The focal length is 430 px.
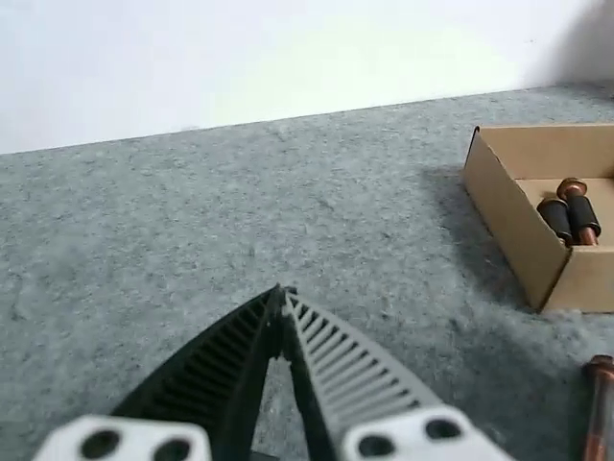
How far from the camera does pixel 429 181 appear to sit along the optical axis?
1.213 feet

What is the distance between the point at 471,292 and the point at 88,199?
0.295 m

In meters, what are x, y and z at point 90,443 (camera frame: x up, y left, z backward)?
(-0.035, 0.036, -0.072)

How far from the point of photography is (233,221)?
0.327 metres

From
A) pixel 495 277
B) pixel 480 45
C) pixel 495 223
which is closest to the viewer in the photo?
pixel 495 277

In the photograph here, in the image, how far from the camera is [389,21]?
437mm

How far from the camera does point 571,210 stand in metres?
0.315

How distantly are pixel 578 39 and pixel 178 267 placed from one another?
1.750 feet

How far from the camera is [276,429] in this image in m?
0.204

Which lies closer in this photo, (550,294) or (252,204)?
(550,294)

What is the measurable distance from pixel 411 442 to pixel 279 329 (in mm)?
56

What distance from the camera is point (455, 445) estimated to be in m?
0.070

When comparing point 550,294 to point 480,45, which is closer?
point 550,294

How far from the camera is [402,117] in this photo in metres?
0.464

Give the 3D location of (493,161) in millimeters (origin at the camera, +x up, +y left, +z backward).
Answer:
(50, -133, -309)

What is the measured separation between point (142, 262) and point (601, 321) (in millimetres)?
286

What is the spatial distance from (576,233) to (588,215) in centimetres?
1.8

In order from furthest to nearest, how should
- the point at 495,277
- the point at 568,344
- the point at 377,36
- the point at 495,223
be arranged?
the point at 377,36
the point at 495,223
the point at 495,277
the point at 568,344

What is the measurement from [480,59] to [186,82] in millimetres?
326

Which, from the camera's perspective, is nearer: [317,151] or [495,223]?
[495,223]

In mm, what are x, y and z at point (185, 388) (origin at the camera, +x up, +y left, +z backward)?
(-32, 25, -89)

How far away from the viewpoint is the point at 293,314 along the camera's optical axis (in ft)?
0.378

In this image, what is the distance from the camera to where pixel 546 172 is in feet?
1.195
